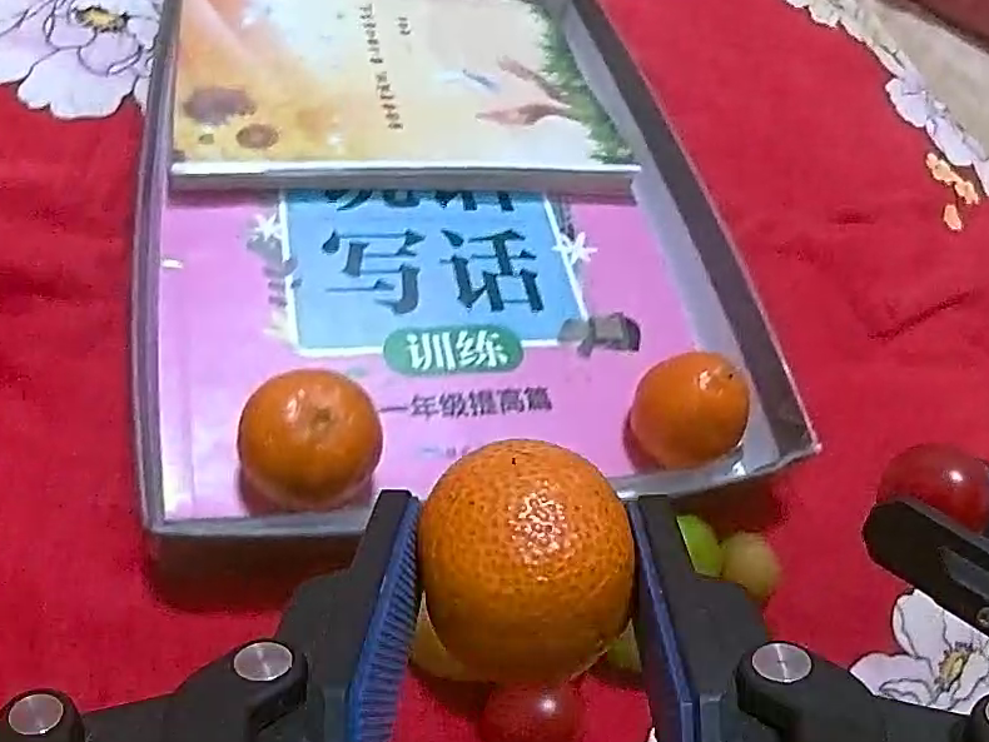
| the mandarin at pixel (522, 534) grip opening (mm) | 30 |
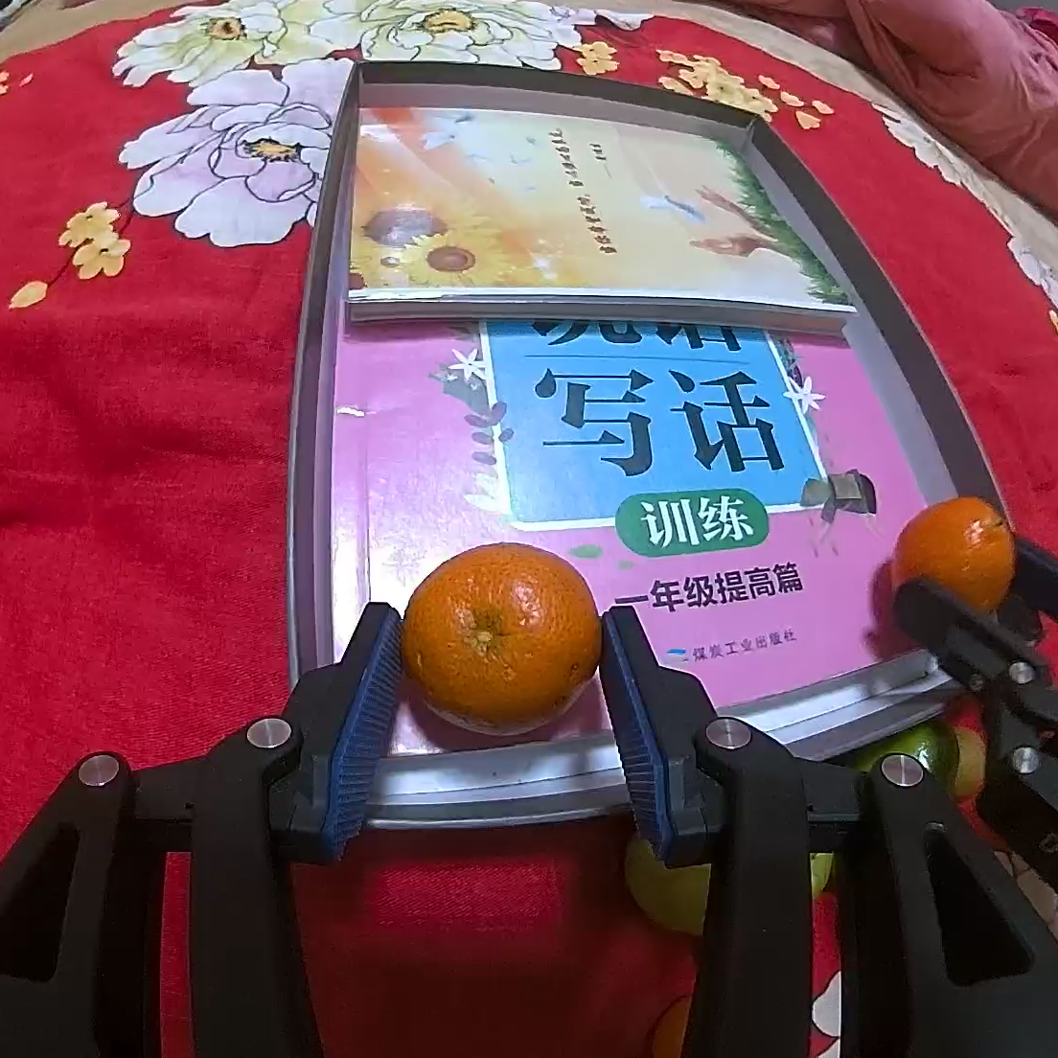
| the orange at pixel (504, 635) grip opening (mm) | 39 |
